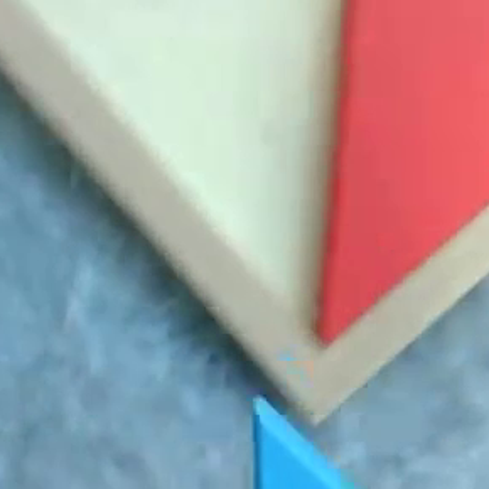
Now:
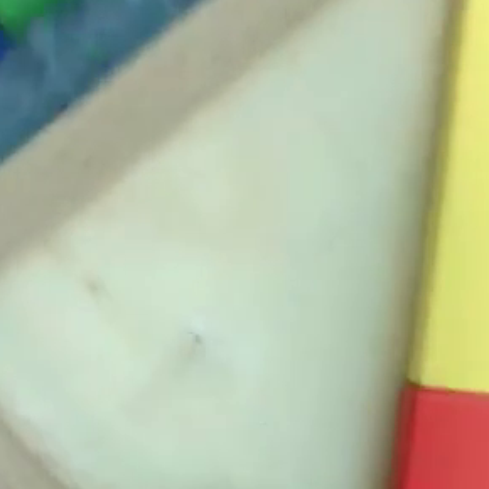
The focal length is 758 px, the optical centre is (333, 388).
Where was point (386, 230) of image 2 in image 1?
out of view
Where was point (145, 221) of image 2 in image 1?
out of view
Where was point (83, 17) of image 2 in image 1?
out of view
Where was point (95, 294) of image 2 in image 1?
out of view
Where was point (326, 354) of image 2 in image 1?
out of view
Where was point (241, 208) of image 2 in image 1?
out of view
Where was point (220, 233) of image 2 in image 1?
out of view
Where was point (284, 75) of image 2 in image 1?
out of view
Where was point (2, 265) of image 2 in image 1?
out of view
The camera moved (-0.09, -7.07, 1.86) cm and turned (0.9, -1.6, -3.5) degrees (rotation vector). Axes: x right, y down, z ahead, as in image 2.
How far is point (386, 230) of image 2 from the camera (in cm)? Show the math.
Same point in image 1: out of view, so can't triangulate
Depth ≈ 11.7 cm
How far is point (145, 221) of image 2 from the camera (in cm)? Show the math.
Same point in image 1: out of view, so can't triangulate
Depth ≈ 11.4 cm
